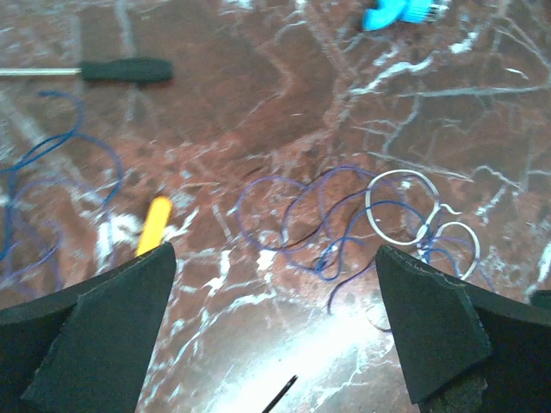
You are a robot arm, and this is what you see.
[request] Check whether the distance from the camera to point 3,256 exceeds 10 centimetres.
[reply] Yep
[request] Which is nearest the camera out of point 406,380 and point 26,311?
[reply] Point 26,311
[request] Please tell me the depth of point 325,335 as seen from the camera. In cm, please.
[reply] 33.2 centimetres
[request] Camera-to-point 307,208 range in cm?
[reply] 33.2 centimetres
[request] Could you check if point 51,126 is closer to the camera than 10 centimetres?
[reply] Nope
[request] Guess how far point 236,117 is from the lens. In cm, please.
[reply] 31.6 centimetres
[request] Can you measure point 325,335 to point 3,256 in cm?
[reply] 28.6 centimetres
